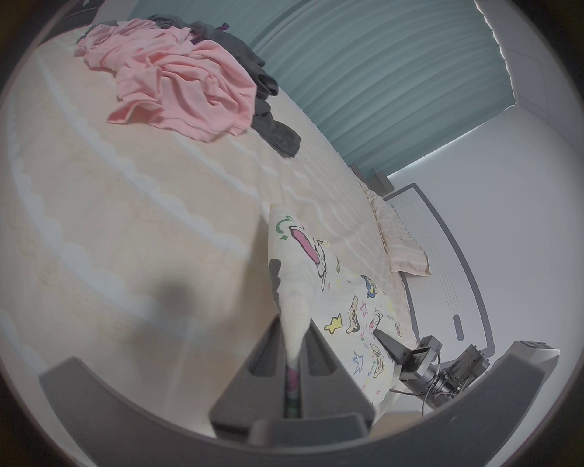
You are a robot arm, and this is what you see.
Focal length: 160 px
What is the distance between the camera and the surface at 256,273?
The depth is 14.5 cm.
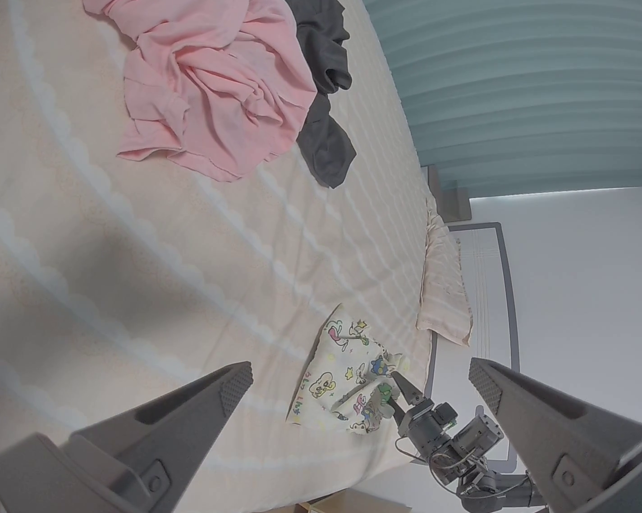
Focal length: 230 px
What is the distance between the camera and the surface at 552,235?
The depth is 104.5 cm.
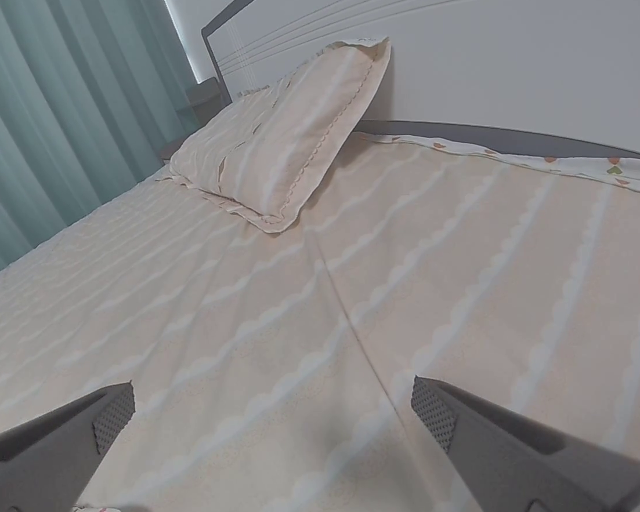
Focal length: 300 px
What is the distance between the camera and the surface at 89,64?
The depth is 93.6 cm.
